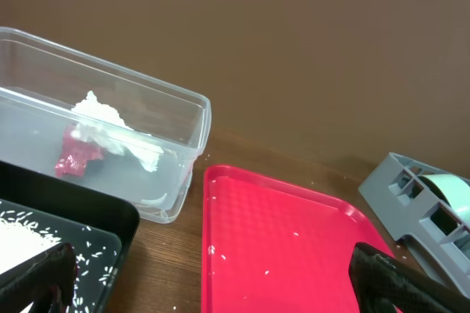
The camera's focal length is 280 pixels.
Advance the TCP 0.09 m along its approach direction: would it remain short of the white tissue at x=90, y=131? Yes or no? Yes
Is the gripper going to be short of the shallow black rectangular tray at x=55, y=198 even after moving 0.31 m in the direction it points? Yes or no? No
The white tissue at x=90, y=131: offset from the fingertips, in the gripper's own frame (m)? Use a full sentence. In gripper coordinates, the offset from the fingertips to the white tissue at x=90, y=131 is 0.124 m left, 0.028 m down and 0.191 m forward.
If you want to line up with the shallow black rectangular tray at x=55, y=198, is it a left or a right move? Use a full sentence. For alignment with the shallow black rectangular tray at x=55, y=198, the direction of travel is left.
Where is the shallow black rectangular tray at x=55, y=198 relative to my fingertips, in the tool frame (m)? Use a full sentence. In the end effector's own frame, reaching the shallow black rectangular tray at x=55, y=198 takes a move of 0.160 m left, 0.088 m down and 0.162 m forward.
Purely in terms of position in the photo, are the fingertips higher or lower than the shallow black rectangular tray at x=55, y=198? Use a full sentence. In the photo, the fingertips appear lower than the shallow black rectangular tray at x=55, y=198.
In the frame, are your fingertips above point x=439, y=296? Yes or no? Yes.
